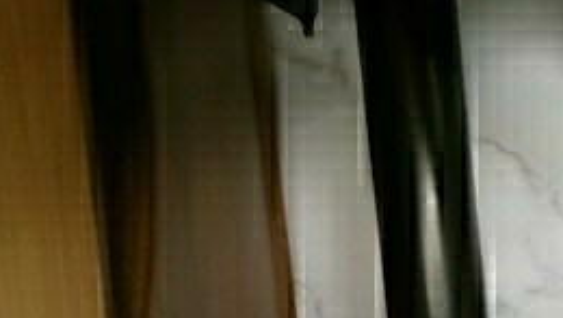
Query: I'm wondering how far the spot at 419,191 is from the spot at 319,70. Roughly is fine.
Result: 4 inches
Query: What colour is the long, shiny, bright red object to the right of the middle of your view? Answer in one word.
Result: Black
Query: dist the spot at 449,297 to the spot at 258,128? Roughly is fine.
Result: 3 inches
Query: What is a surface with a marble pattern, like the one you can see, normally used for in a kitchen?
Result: Preparing food
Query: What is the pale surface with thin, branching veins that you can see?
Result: It looks like a white marble or marble-patterned surface.
Query: From where this photo was taken, how far away is the spot at 449,297? Roughly is fine.
Result: 5 inches
